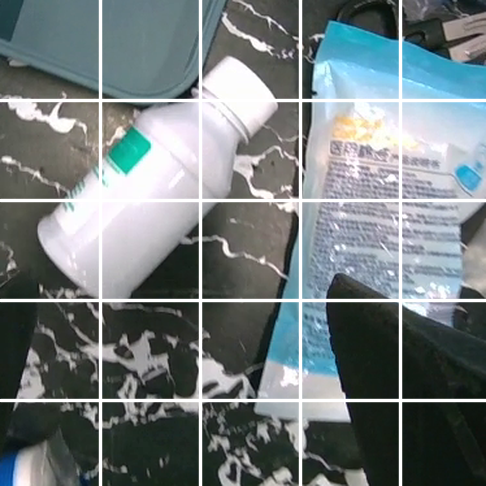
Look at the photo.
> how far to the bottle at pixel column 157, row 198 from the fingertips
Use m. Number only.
0.042
